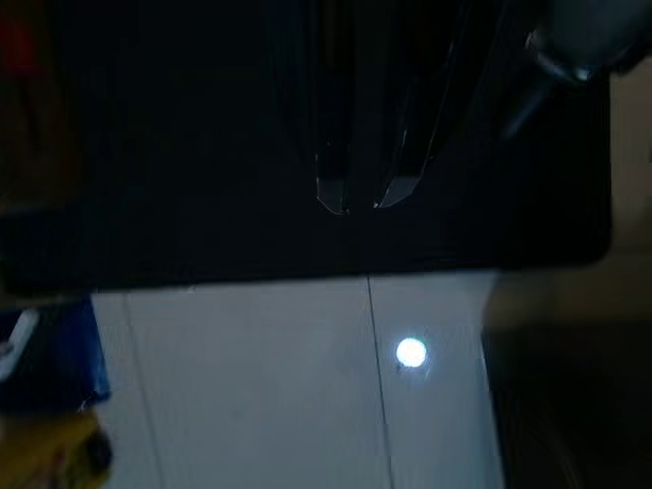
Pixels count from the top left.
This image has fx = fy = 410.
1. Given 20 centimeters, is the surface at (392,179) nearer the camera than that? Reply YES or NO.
YES
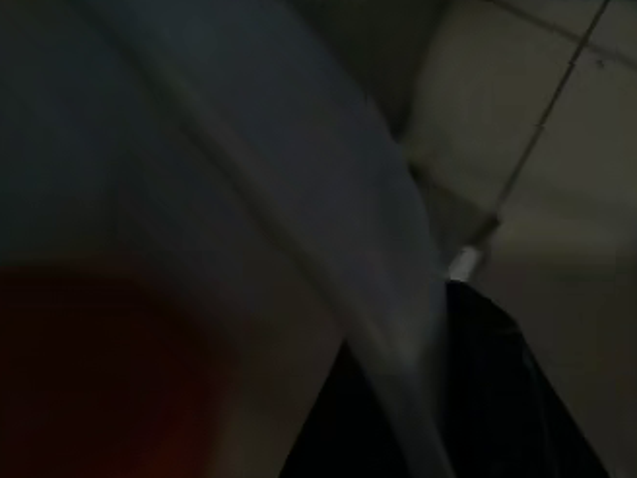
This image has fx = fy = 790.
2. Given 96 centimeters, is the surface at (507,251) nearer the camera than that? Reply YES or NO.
YES
